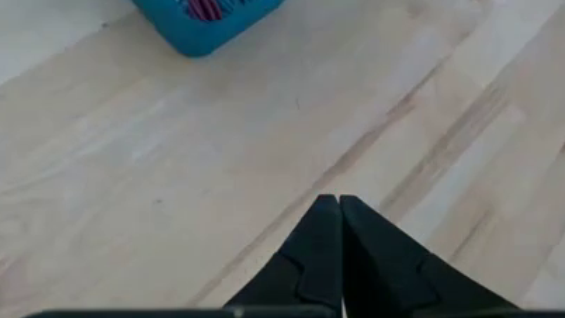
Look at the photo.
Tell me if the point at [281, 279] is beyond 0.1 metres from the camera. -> no
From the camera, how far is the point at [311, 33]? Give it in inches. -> Maybe 15.0 inches.
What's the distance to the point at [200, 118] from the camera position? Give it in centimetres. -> The point at [200, 118] sits about 33.4 centimetres away.
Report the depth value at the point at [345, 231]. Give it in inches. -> 3.5 inches from the camera.
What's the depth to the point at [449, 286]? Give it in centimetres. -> That's 6.5 centimetres.
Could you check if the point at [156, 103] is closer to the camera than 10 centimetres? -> no
